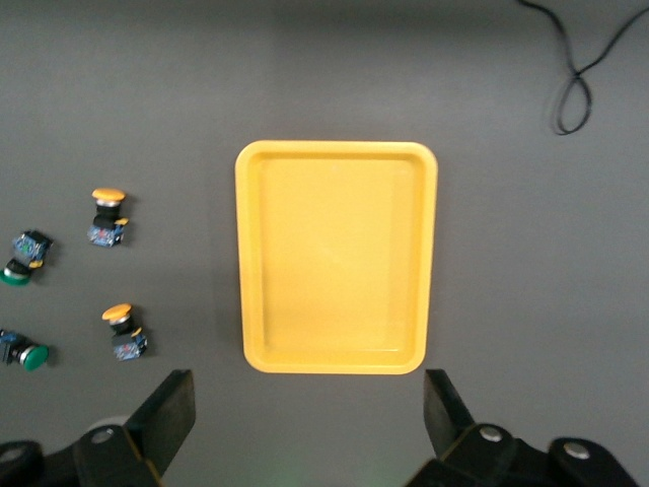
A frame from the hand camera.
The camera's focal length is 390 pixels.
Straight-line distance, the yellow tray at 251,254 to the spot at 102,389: 34.9 centimetres.
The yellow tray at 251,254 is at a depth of 55.5 centimetres.
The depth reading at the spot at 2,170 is 56.1 centimetres.
